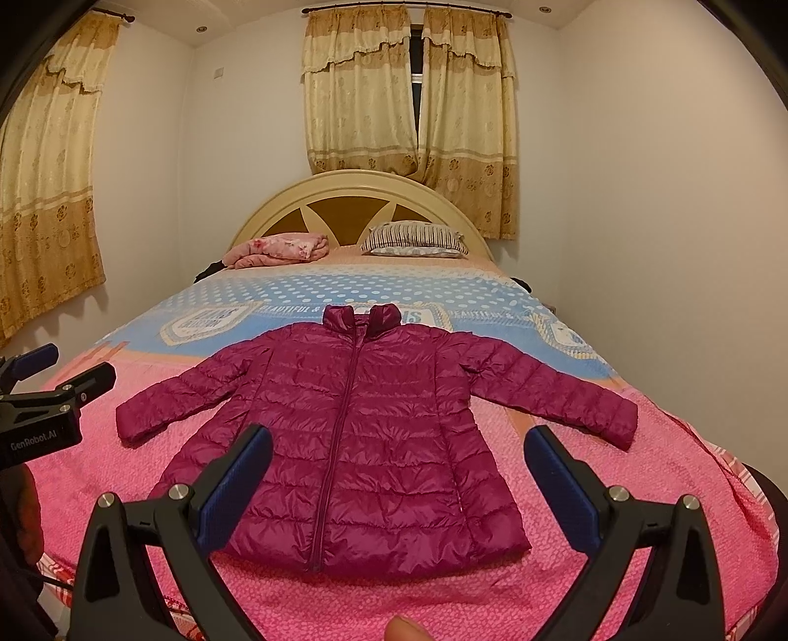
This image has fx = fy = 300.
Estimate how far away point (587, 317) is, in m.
1.698
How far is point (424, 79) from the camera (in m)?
1.496
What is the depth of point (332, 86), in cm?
154.0
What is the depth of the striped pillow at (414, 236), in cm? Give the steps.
Physical span ≈ 55.3 cm
Endpoints: (368, 236), (461, 237)
Span in pixels = √((461 − 368)² + (237 − 236)²) = 93 px
Depth = focal length × physical span / span in pixels = 300 × 55.3 / 93 = 178.4 cm
